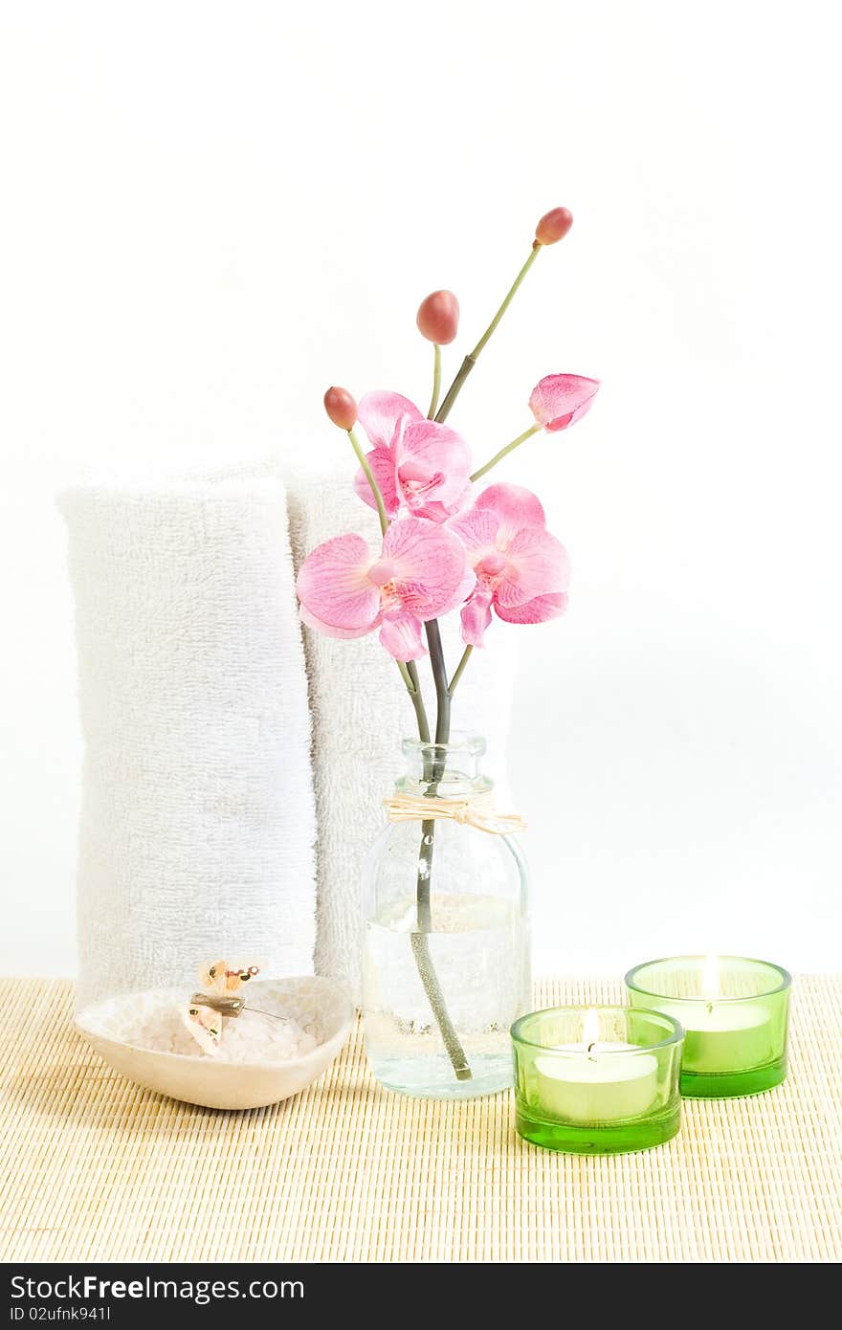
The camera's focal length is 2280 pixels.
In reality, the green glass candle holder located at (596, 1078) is 2 inches wide.
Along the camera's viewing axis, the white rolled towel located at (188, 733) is 34 inches out.
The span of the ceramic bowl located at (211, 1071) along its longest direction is 3 inches.
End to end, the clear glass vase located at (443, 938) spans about 5 inches.
